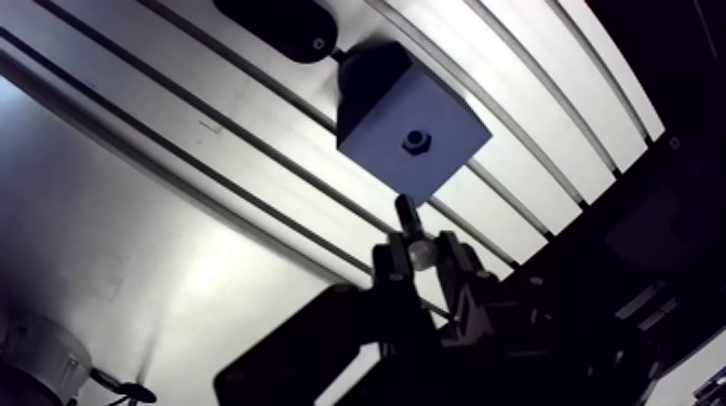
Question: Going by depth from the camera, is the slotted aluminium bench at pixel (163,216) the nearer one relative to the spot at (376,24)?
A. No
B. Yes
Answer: A. No

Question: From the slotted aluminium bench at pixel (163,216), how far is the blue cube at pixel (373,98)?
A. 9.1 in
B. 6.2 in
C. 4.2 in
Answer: A. 9.1 in

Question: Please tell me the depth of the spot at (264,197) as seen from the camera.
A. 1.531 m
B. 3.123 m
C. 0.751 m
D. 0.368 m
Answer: D. 0.368 m

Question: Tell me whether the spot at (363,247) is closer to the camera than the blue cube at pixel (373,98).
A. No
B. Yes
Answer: A. No

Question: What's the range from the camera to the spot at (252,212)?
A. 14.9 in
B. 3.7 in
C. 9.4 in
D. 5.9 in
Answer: A. 14.9 in

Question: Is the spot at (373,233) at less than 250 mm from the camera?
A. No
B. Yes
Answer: A. No

